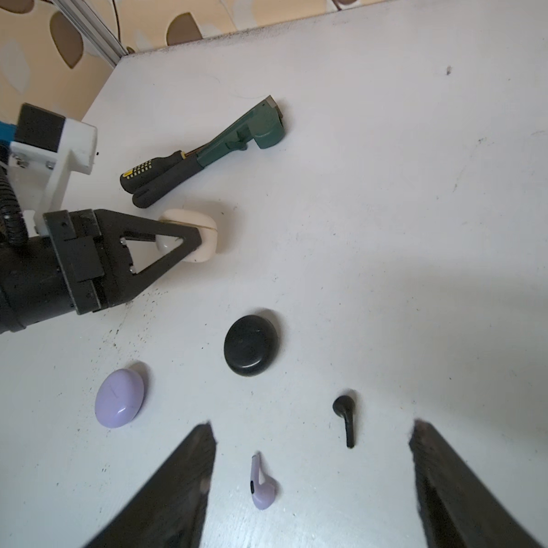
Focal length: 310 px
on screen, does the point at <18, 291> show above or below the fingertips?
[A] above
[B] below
[A] above
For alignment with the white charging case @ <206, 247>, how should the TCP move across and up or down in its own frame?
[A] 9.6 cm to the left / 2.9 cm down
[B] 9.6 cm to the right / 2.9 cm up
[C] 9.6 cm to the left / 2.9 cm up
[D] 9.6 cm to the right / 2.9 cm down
[A] 9.6 cm to the left / 2.9 cm down
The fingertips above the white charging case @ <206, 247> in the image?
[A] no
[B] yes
[A] no
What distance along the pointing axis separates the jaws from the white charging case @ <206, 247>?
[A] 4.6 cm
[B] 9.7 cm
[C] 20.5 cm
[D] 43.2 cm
[C] 20.5 cm
